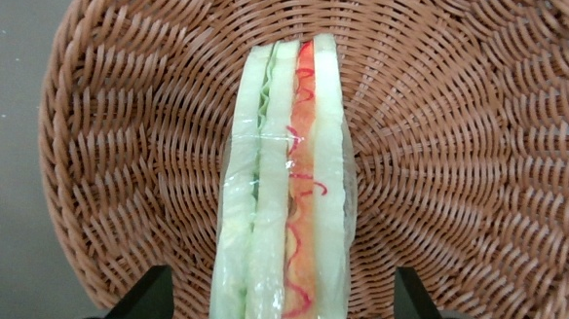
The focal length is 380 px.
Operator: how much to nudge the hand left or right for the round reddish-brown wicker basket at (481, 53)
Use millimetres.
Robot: 108 mm right.
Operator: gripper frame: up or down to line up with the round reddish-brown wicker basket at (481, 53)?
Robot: Up.
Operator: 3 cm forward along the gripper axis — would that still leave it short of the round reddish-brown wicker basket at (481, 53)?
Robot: Yes.
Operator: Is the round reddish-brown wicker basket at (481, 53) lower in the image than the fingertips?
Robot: No.
